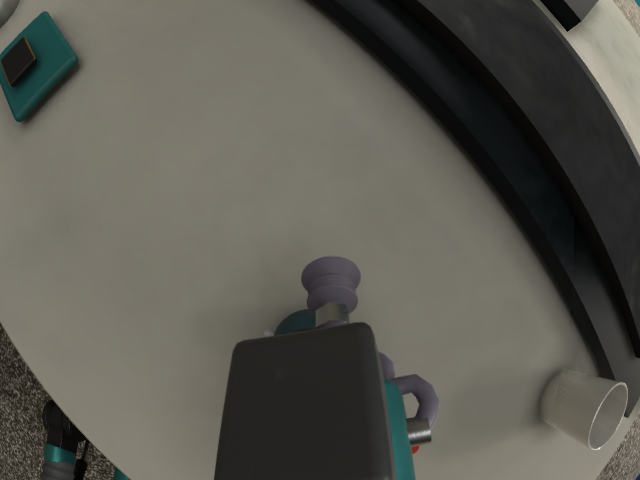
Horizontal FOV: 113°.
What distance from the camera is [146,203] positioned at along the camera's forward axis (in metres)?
0.260

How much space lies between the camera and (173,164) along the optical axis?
26.5 cm

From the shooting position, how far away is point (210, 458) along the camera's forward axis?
0.826ft

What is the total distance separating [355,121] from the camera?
0.956 feet

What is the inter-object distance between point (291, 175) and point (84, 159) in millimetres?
209

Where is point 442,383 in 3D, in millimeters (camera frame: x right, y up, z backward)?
(124, -145, -288)

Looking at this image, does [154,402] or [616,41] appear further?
[616,41]

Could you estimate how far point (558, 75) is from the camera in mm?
276

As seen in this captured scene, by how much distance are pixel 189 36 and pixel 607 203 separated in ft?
1.663

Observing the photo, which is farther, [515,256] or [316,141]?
[515,256]

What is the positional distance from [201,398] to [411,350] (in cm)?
20.0

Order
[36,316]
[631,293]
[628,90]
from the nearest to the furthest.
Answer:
[36,316] < [631,293] < [628,90]

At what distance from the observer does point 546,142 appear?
0.863ft

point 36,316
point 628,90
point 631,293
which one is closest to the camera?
point 36,316

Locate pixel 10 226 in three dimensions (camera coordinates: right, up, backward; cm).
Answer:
(-33.1, 1.4, -23.4)

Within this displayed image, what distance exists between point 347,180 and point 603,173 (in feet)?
1.039

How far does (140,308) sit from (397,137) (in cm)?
28.7

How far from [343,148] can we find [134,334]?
256 mm

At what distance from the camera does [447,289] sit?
0.294 meters

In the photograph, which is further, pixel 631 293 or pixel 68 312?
pixel 631 293

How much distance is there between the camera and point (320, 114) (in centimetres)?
28.7

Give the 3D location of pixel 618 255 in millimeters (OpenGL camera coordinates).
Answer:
(363, -19, -275)

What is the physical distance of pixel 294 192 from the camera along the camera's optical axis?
10.99 inches
